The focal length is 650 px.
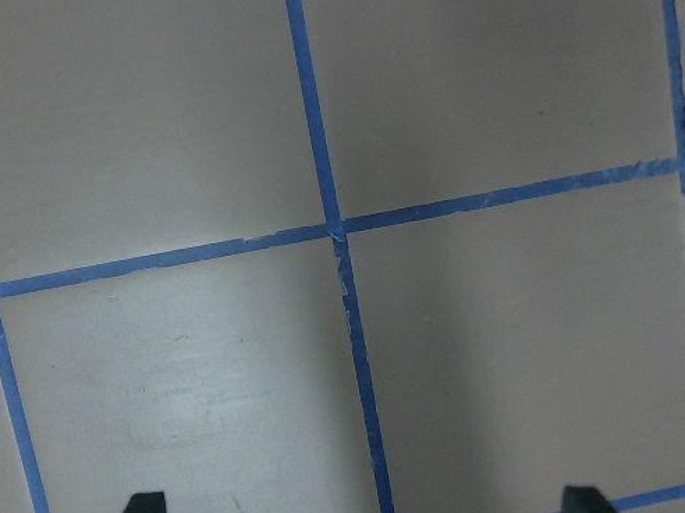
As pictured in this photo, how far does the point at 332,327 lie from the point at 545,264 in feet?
0.503

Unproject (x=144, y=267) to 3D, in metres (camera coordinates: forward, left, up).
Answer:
(0.430, 0.134, -0.007)

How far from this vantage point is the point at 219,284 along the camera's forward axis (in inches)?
17.15

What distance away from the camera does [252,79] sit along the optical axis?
42.2 cm

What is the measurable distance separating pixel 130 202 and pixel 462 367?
255 millimetres

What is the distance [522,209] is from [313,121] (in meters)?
0.154

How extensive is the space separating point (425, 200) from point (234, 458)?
8.82 inches

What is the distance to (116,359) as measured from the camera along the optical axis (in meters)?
0.435

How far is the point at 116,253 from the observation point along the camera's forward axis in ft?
1.401

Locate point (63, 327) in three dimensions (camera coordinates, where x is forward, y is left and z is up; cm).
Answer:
(43.0, 19.0, -4.8)

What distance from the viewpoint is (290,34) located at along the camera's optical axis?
0.421m

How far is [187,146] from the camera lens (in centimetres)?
42.3

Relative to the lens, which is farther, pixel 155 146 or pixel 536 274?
pixel 536 274

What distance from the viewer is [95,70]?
16.23 inches

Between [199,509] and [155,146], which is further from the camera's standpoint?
[199,509]

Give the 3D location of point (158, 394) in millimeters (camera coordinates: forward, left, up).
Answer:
(441, 128, -96)

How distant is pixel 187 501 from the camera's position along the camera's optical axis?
45.1 cm

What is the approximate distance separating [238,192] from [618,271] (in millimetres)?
268

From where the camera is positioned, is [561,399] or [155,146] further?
[561,399]

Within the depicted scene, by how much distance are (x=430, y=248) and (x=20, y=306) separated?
0.281m

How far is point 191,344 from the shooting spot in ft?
1.439
